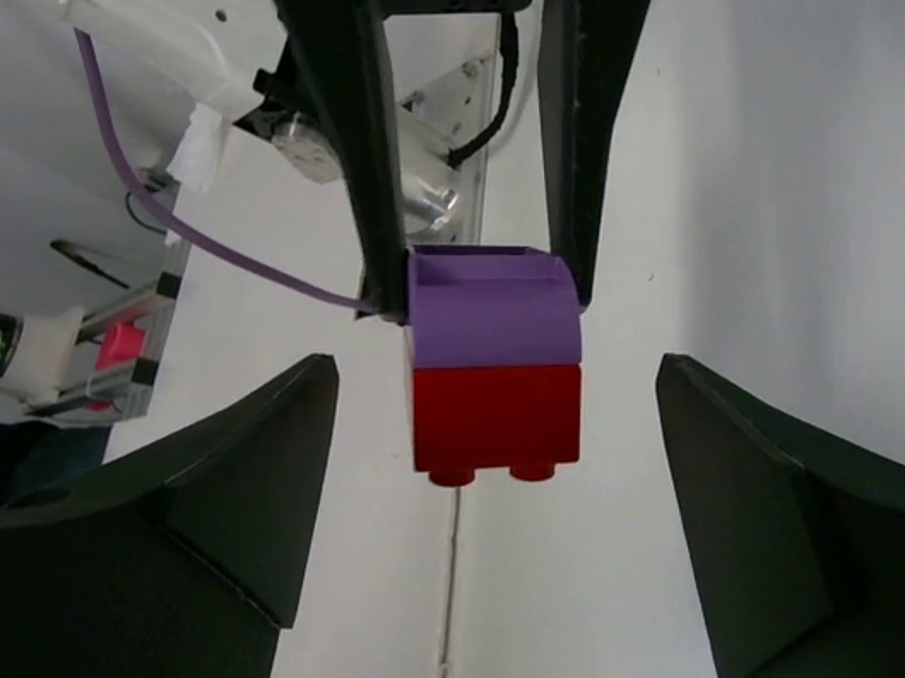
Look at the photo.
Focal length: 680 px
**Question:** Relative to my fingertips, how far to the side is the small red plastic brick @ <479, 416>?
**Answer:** Left 0.3 cm.

